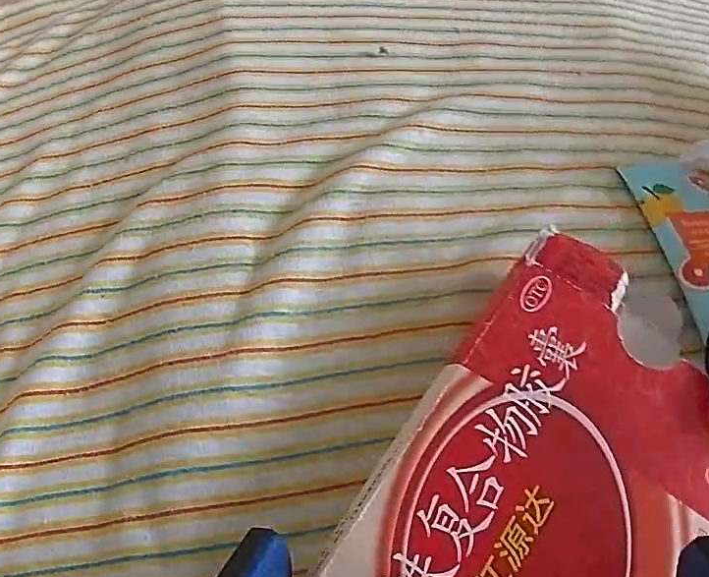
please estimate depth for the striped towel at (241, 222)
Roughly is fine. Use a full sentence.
The estimated depth of the striped towel at (241, 222) from the camera is 17 cm.
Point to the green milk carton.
There isn't a green milk carton in this view.
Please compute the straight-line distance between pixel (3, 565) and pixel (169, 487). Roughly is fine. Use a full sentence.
The distance from pixel (3, 565) to pixel (169, 487) is 5 cm.
